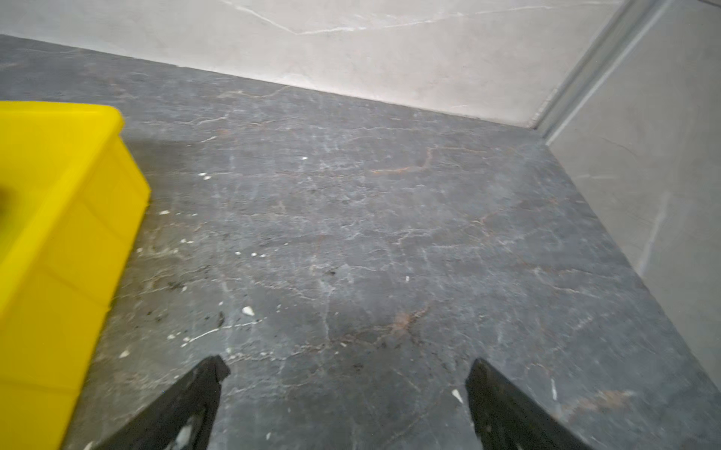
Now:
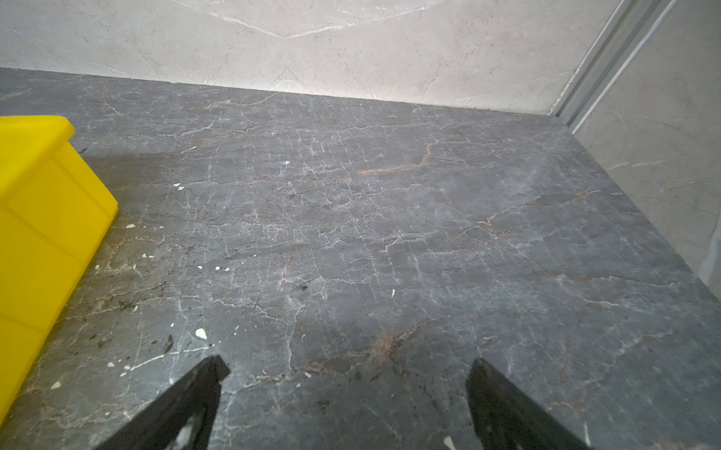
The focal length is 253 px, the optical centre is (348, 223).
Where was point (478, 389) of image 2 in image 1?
on the gripper
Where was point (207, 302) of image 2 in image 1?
[250, 284]
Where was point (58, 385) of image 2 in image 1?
[125, 354]
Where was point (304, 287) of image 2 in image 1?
[333, 273]
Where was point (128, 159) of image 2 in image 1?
[149, 145]
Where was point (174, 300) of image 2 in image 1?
[219, 282]
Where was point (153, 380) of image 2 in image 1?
[211, 349]
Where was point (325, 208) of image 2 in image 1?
[343, 203]
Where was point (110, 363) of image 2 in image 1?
[171, 336]
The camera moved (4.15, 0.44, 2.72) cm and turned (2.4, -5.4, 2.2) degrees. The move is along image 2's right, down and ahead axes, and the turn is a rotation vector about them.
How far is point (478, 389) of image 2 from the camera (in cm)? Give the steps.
Same point in image 1: it moves with the camera, so can't triangulate
Estimated depth ~ 8.6 cm
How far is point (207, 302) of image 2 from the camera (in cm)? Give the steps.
Same point in image 1: (250, 284)
Lens distortion: small
Corrected for the turn = (250, 284) rotated by (-2.4, 5.4, -2.2) degrees = (278, 296)
Disparity in x = 278 - 207 = 71 px
Pixels from centre = 278 - 348 = -70 px
Depth = (focal length * move right - pixels from centre * move ahead) / disparity = (253 * 4.15 - (-70) * 2.72) / 71 = (1049.95 - (-190.4)) / 71 = 1240.35 / 71 = 17.5 cm
